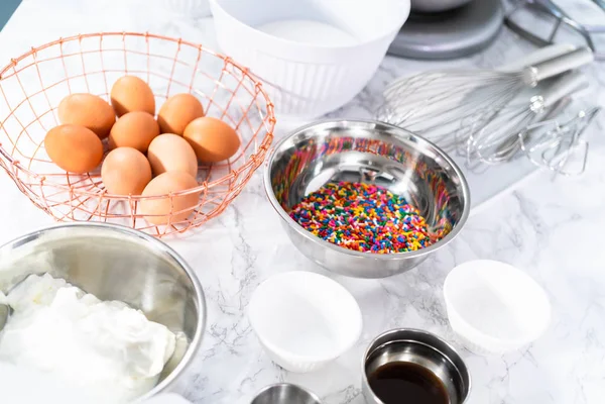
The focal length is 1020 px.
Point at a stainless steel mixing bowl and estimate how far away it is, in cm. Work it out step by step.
Location: (373, 167)
Opposite edges: (266, 167), (468, 205)
Span in the image = √((468 - 266)² + (205 - 167)²) = 206 px
True span ≈ 20.1 cm
Depth = focal length × true span / span in the image = 1020 × 20.1 / 206 = 99.5 cm
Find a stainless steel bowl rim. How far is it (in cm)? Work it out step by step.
Location: (354, 253)
Opposite edges: (265, 168), (467, 218)
Span in the image = √((467 - 265)² + (218 - 168)²) = 208 px
True span ≈ 18.1 cm
Depth = focal length × true span / span in the image = 1020 × 18.1 / 208 = 88.8 cm
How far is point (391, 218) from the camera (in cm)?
98.7
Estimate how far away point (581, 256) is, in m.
1.006
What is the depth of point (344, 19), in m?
1.122
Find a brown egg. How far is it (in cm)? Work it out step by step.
Location: (164, 204)
Opposite edges: (145, 218), (194, 178)
Span in the image = √((194 - 145)² + (218 - 178)²) = 63 px
True span ≈ 5.5 cm
Depth = focal length × true span / span in the image = 1020 × 5.5 / 63 = 89.0 cm
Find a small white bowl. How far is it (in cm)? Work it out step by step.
Location: (304, 319)
Opposite edges: (248, 305), (360, 333)
Span in the image = √((360 - 248)² + (333 - 305)²) = 115 px
True span ≈ 9.8 cm
Depth = focal length × true span / span in the image = 1020 × 9.8 / 115 = 86.9 cm
